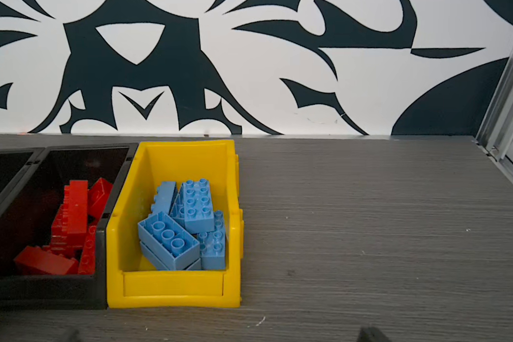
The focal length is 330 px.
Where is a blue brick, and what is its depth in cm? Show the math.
Position in the image: (170, 242)
Edge pixels: (154, 254), (182, 227)
Span in the image = sqrt((182 - 154)**2 + (254 - 227)**2) = 39 px
True span ~ 3.7 cm
Distance = focal length * true span / span in the image = 330 * 3.7 / 39 = 31.3 cm
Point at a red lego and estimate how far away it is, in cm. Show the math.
Position in the image: (34, 260)
Edge pixels: (14, 259), (76, 261)
Span in the image = sqrt((76 - 14)**2 + (261 - 259)**2) = 62 px
True span ~ 6.3 cm
Distance = focal length * true span / span in the image = 330 * 6.3 / 62 = 33.5 cm
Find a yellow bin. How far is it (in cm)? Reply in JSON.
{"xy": [163, 161], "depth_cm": 41.0}
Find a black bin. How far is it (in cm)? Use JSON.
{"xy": [14, 226], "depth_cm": 33.4}
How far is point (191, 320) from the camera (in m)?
0.309
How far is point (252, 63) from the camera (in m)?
0.526
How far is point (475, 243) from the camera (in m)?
0.364
